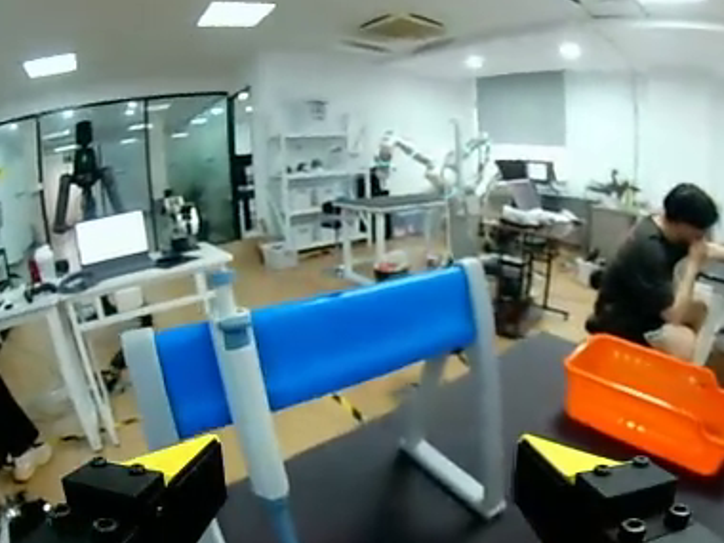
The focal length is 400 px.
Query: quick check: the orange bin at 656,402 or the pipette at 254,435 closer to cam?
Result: pipette
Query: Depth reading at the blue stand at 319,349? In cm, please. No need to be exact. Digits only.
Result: 28
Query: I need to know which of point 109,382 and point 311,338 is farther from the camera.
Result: point 109,382
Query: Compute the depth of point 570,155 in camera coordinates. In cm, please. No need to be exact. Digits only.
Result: 491
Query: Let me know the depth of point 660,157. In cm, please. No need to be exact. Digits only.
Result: 383
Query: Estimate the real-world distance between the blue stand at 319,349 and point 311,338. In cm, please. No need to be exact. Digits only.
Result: 1
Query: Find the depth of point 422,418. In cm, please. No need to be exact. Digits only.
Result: 47
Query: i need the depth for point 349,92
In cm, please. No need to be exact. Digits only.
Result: 490
